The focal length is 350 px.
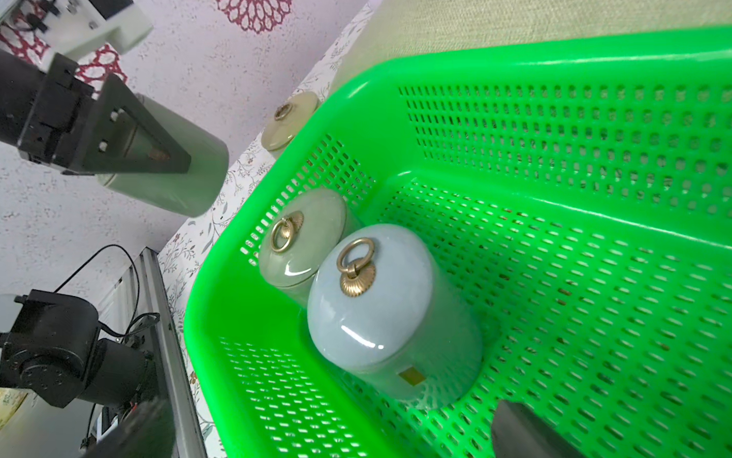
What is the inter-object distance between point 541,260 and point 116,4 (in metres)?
0.356

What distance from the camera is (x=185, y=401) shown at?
1.159 ft

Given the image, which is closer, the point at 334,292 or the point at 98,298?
the point at 334,292

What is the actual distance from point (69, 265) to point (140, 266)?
4.86 inches

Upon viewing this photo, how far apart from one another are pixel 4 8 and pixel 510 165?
661 mm

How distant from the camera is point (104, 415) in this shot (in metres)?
0.422

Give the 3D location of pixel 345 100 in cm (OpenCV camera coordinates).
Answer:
(-2.0, -10.9, 31.3)

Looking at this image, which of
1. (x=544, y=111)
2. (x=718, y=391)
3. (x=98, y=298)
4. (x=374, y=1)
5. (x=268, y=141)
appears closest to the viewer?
(x=718, y=391)

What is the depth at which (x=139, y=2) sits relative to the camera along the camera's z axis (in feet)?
1.725

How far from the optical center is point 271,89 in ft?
2.272

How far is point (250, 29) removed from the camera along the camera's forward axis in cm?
63.4

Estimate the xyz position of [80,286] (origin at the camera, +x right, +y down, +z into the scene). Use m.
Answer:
(-0.545, 0.102, 0.606)

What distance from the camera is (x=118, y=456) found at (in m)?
0.066

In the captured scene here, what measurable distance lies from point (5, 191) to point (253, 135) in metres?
0.420

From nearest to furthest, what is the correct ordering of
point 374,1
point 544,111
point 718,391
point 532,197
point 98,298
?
1. point 718,391
2. point 544,111
3. point 532,197
4. point 374,1
5. point 98,298

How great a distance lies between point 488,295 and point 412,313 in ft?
0.325

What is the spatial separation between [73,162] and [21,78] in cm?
5.8

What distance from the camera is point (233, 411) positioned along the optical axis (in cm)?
18.4

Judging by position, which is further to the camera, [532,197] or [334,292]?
[532,197]

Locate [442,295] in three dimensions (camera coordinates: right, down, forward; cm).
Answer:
(3.8, 3.1, 18.1)

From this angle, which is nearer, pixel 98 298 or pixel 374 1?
pixel 374 1

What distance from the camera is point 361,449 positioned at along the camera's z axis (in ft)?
0.707

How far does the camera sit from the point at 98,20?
0.236 metres
